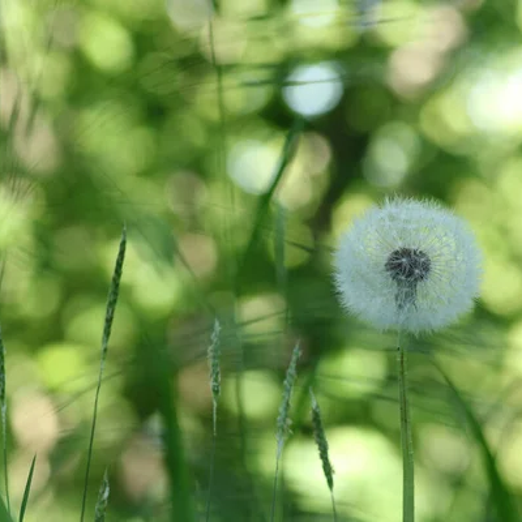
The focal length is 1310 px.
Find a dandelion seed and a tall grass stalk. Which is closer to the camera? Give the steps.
Dandelion seed: at (409, 266), depth: about 43.5 cm
Tall grass stalk: at (3, 405), depth: about 38.0 cm
Depths: 38.0 < 43.5
Closer: tall grass stalk
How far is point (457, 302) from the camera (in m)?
0.434
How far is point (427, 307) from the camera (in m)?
0.429
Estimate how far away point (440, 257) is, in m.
0.440
